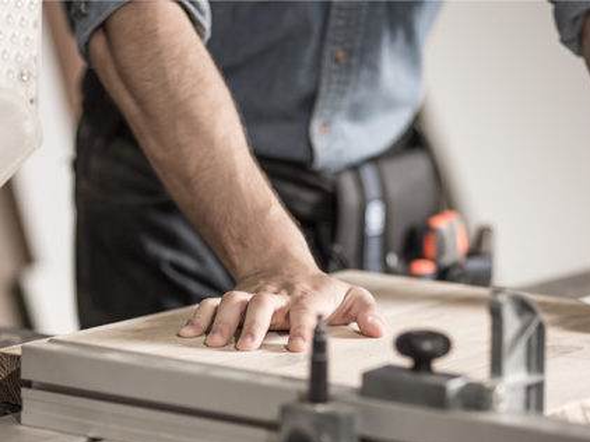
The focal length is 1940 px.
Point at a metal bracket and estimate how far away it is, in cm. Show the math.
Pixel: (462, 390)
Edges: (361, 393), (544, 347)
Span in the image = √((544 - 361)² + (393 - 347)²) = 189 px
Real span ≈ 13.7 cm
Distance = focal length × real span / span in the image = 1940 × 13.7 / 189 = 140.6 cm
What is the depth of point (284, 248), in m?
1.768
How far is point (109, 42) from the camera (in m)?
1.921
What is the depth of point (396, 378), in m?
1.410
